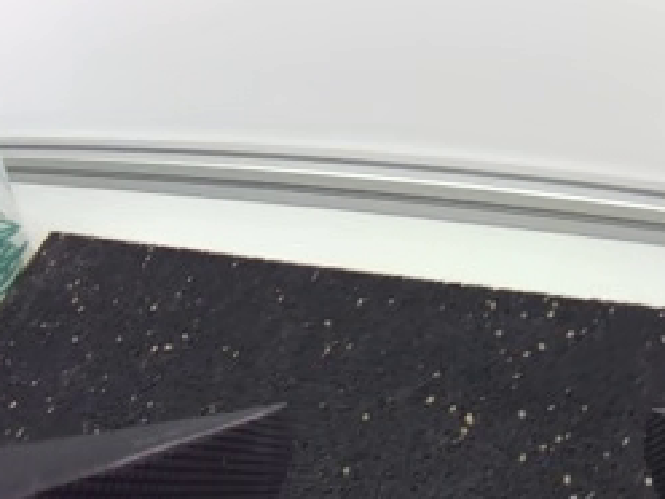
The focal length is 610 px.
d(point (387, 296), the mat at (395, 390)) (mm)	82
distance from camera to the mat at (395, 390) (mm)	384
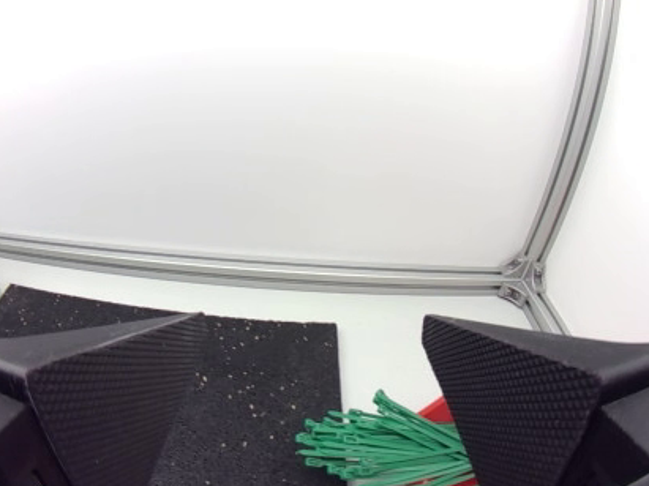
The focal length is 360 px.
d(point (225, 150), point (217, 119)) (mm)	49
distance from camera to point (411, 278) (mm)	590
